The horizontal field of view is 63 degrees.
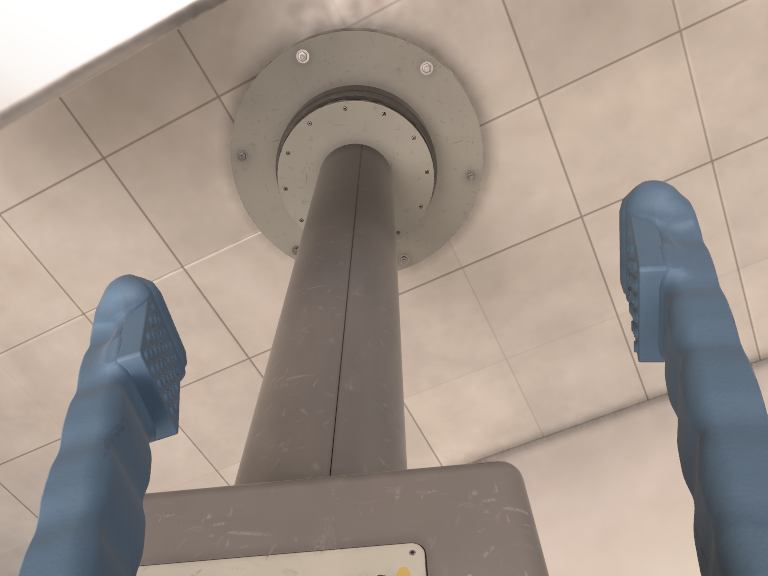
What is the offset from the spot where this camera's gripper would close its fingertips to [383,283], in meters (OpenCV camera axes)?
(-0.002, -0.003, 0.593)

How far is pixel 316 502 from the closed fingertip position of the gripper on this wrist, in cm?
26.8

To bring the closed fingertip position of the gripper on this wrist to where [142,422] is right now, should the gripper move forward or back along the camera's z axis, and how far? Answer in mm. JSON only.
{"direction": "back", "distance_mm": 31}

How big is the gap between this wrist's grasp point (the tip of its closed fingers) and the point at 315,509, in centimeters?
26.5

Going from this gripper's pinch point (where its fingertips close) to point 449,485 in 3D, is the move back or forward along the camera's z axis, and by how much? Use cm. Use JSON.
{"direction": "forward", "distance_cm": 22.3}

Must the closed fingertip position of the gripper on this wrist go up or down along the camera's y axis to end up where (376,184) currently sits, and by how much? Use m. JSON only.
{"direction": "up", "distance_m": 0.172}

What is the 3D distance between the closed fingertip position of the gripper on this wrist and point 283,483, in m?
0.285

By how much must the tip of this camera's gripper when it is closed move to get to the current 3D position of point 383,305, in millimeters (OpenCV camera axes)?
(-2, 23, 546)

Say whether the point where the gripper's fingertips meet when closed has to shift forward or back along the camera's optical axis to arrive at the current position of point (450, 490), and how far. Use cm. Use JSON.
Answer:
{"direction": "forward", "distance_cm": 21.9}

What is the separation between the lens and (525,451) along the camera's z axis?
1761mm

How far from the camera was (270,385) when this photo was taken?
59.1 centimetres

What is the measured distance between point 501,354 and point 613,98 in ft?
2.221

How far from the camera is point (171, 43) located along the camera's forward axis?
126.2 cm

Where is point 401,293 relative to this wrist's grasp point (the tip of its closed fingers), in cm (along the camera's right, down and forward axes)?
(4.2, 1.6, 136.7)

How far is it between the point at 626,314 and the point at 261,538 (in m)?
1.380

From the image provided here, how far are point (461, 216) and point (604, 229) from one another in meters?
0.349

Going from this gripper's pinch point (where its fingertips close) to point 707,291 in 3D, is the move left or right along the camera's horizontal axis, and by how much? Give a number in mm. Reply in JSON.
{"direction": "right", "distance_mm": 62}

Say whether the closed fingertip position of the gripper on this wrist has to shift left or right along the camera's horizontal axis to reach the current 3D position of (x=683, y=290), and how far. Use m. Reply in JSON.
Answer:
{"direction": "right", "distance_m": 0.059}

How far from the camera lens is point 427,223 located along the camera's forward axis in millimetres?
1404

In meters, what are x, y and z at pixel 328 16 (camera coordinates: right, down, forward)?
(-0.110, -0.537, 1.239)
